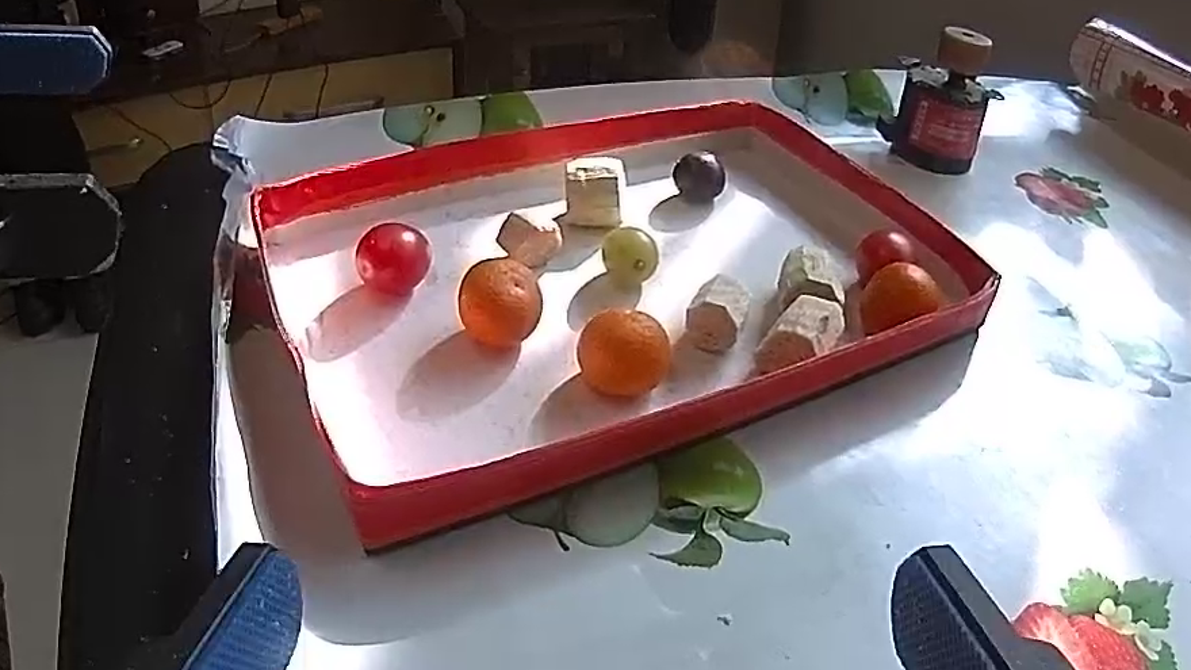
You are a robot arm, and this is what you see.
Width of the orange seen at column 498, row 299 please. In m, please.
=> 0.032 metres.
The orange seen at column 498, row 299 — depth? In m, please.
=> 0.318 metres.
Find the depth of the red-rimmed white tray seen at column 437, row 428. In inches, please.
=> 11.8 inches.
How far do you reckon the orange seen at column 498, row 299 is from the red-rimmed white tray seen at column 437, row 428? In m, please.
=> 0.055 metres.
